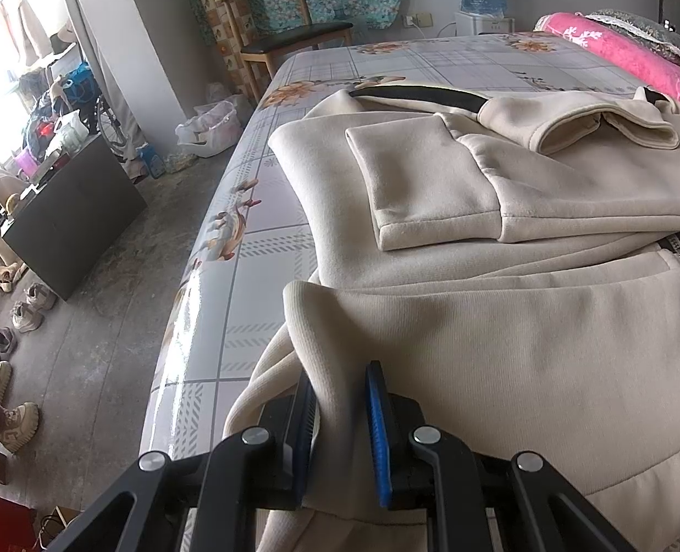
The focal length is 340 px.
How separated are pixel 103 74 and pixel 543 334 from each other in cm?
199.3

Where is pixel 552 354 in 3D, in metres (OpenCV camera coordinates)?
(0.083, 0.030, 0.111)

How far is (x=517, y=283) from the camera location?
0.428 feet

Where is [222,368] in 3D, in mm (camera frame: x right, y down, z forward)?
(-56, 44, 150)

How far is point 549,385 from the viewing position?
10.5cm

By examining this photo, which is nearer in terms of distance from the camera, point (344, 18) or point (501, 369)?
point (501, 369)

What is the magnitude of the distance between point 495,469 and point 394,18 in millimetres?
2050

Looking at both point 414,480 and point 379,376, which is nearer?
point 414,480

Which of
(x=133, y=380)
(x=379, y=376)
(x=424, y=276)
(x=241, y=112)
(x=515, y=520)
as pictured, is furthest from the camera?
(x=241, y=112)

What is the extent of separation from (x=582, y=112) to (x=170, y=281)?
1043 mm

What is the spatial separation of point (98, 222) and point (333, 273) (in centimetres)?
134.7

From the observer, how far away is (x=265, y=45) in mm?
1094

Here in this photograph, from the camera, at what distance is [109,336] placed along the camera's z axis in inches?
33.73

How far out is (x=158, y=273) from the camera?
982 mm

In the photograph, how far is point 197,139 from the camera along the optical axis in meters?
1.369

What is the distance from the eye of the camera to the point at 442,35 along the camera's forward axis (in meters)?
1.538

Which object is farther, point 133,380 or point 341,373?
point 133,380

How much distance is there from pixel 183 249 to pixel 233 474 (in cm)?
109.0

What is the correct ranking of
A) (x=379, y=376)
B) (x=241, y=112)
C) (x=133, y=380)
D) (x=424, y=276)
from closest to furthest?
(x=379, y=376) → (x=424, y=276) → (x=133, y=380) → (x=241, y=112)

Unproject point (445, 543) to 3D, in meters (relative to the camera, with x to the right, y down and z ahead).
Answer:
(0.020, 0.049, 0.045)

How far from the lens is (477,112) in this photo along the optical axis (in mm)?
219

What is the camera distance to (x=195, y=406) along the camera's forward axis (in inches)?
5.53

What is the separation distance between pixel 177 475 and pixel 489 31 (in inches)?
79.36
